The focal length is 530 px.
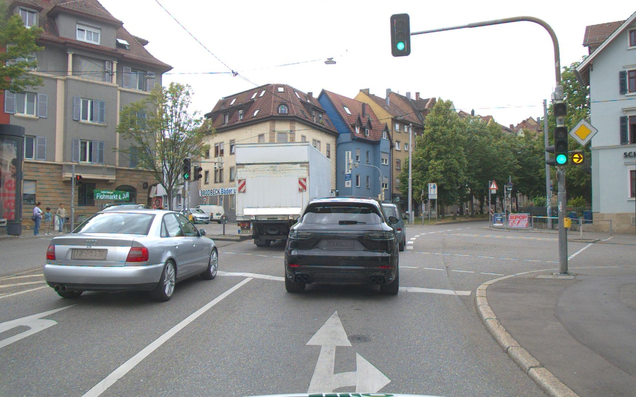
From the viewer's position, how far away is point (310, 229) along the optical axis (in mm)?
8383

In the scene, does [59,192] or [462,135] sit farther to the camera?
[462,135]

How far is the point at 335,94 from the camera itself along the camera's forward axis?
73871mm

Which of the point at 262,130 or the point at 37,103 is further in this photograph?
the point at 262,130

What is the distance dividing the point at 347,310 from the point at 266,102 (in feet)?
188

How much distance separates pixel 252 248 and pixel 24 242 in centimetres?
1013

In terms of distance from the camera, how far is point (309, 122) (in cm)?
6318

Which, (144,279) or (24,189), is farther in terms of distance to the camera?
(24,189)

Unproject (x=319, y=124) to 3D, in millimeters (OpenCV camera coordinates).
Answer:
(-404, -8370, 66228)

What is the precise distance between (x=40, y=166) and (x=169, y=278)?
3887 cm

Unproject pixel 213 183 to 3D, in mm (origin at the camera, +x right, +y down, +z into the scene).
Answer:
(-14177, -1400, 68850)

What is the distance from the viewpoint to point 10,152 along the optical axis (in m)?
24.1

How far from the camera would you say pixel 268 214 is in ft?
57.9

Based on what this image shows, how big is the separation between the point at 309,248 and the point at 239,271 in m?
4.12

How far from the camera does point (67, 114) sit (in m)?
42.7

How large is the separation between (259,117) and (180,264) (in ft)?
178

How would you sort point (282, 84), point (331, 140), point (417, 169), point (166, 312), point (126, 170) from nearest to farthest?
1. point (166, 312)
2. point (126, 170)
3. point (417, 169)
4. point (282, 84)
5. point (331, 140)

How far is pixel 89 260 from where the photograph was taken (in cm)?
729

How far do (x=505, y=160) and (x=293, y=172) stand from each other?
49.4m

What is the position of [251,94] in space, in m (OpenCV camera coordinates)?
(-9.14, -12.28, 68.09)

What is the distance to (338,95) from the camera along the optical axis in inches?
2930

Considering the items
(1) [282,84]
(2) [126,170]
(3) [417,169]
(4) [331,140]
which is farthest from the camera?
(4) [331,140]

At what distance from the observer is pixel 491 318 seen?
682cm
